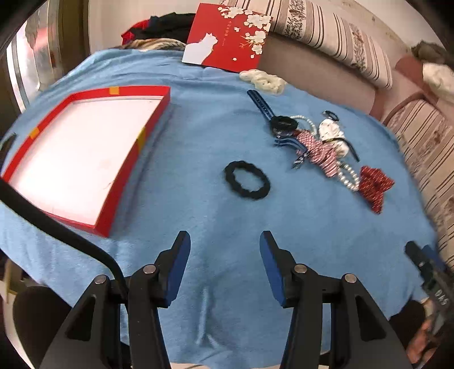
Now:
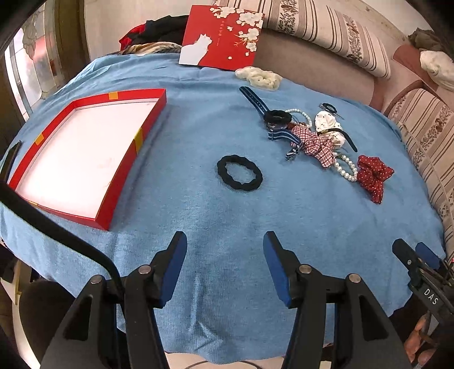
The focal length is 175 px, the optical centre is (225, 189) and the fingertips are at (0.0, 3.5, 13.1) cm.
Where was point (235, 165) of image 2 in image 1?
[243, 172]
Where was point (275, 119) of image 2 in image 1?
[281, 125]
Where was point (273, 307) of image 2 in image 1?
[279, 318]
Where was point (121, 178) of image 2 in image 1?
[122, 181]
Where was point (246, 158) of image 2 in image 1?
[253, 164]
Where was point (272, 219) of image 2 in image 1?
[279, 228]
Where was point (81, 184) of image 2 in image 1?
[77, 185]
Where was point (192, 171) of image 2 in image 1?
[197, 176]
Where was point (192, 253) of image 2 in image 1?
[200, 265]
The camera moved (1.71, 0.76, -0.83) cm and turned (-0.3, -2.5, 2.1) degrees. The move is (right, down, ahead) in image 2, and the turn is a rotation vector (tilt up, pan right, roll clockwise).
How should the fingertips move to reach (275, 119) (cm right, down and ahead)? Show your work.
Match in image 1: (281, 125)
Lens distortion: small
Corrected for the turn = (281, 125) rotated by (0.3, 2.5, -2.1) degrees = (287, 121)
Parallax in x = 287 - 275 = 12 px
Pixels from centre = 287 - 225 = 62 px
Depth = (focal length * move right - pixels from centre * move ahead) / parallax = (175 * 1.71 - 62 * (-0.83)) / 12 = (299.25 - (-51.46)) / 12 = 350.71 / 12 = 29.2 cm
Right of the camera ≈ 9.0 cm
Down from the camera ≈ -12.8 cm
From the fingertips = (right, down, depth) - fingertips = (9.0, -12.8, 29.2) - (0.0, 3.5, 13.1) = (9.0, -16.3, 16.1) cm
Between the fingers? no
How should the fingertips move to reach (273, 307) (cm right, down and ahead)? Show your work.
Match in image 1: (279, 318)
Lens distortion: too large to triangulate
Depth ≈ 13.7 cm
Right of the camera ≈ 4.6 cm
Down from the camera ≈ 11.5 cm
From the fingertips = (right, down, depth) - fingertips = (4.6, 11.5, 13.7) - (0.0, 3.5, 13.1) = (4.6, 8.0, 0.6) cm
Between the fingers? no
